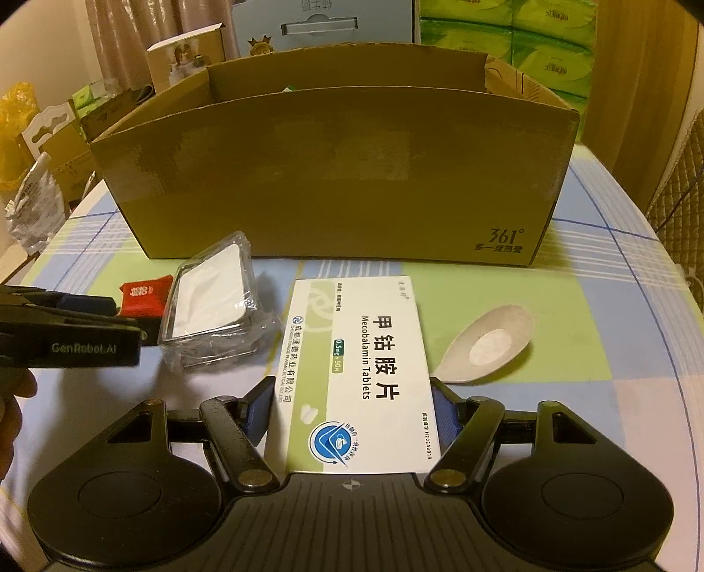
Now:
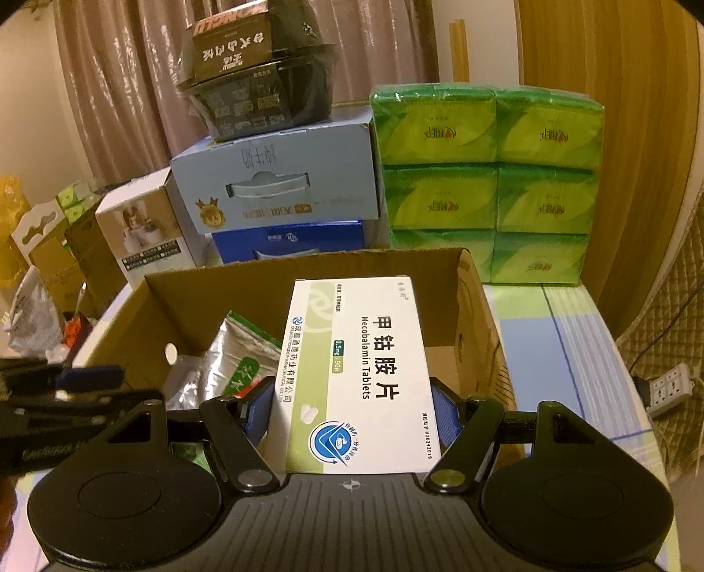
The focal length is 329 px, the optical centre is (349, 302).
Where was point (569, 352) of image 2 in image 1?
[577, 174]
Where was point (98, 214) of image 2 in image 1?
[148, 52]
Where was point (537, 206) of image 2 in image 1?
[544, 63]
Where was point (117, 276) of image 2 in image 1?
hidden
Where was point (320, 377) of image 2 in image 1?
moved
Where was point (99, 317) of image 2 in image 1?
hidden
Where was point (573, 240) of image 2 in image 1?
[575, 99]
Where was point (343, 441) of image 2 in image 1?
moved
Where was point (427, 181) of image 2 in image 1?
[456, 30]
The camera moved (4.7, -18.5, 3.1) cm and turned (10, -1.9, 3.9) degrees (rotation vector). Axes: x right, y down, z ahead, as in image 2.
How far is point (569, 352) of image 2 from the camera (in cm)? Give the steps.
In image 1: (577, 174)
Lens distortion: too large to triangulate
Depth ≈ 31.1 cm
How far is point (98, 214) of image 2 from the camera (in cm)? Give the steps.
In image 1: (148, 52)
Lens distortion: too large to triangulate
Depth ≈ 38.0 cm
